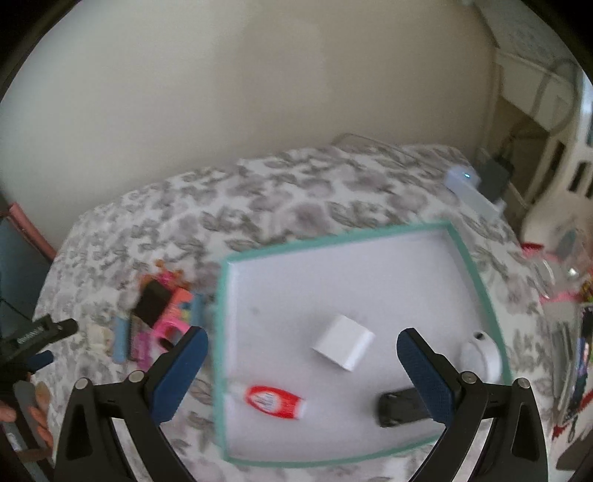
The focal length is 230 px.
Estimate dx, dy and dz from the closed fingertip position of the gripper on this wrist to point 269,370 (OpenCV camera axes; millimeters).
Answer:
(-32, 74, 81)

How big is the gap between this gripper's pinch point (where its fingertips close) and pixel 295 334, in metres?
0.107

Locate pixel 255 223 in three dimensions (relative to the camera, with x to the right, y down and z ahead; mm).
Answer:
(-66, -55, 329)

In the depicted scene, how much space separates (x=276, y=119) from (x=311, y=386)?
0.469 m

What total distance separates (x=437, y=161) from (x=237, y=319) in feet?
1.449

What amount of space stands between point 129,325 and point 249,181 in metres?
0.316

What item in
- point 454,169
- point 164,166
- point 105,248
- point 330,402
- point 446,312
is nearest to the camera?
point 330,402

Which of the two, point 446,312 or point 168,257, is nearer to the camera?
point 446,312

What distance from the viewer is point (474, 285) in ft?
0.676

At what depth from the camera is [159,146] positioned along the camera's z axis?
1.443ft

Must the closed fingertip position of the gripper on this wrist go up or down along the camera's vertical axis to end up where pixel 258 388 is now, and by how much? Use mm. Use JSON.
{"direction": "down", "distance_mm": 82}

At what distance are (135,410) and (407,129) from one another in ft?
1.846

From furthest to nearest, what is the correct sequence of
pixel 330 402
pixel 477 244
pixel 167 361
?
pixel 477 244
pixel 330 402
pixel 167 361

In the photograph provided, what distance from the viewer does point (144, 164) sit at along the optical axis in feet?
1.555

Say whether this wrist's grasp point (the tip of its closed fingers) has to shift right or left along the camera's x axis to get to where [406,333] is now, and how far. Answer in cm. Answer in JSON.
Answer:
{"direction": "right", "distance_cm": 4.7}

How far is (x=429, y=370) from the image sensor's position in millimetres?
70

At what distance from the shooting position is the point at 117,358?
0.693 feet

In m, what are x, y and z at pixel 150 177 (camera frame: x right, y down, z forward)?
(-0.419, -0.235, 0.508)

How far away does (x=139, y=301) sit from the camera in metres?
0.234

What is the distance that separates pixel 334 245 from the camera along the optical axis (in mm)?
263

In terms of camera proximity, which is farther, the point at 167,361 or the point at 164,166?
the point at 164,166

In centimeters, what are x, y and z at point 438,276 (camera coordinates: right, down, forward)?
(16.2, 1.8, 23.4)

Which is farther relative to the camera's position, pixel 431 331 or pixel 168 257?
pixel 168 257

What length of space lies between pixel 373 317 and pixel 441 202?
0.219 metres

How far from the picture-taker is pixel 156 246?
34.7cm

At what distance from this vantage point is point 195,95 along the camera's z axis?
35.1 cm

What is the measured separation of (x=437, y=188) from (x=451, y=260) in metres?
0.145
